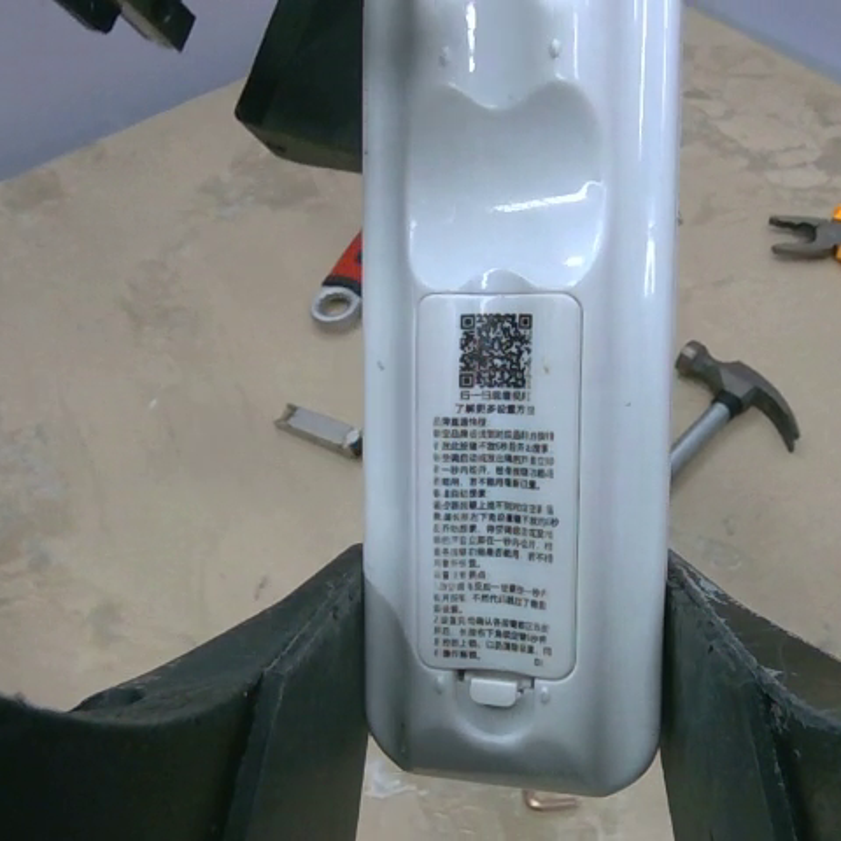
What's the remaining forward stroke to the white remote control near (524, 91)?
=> About 23 mm, forward only.
